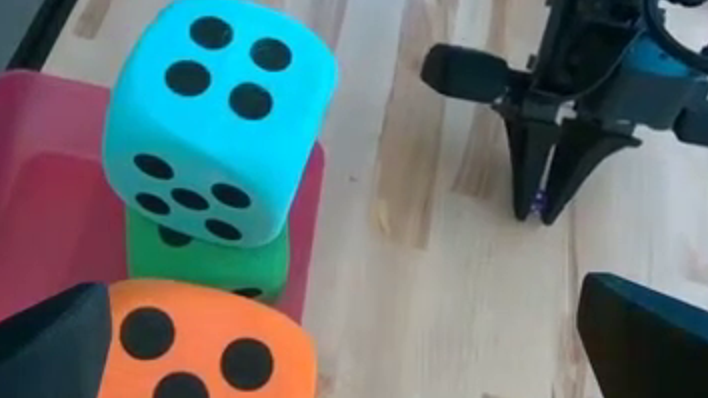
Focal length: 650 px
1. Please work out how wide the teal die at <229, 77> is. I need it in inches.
~3 in
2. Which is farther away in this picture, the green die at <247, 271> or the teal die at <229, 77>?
the green die
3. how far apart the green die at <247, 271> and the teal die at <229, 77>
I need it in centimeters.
~10 cm
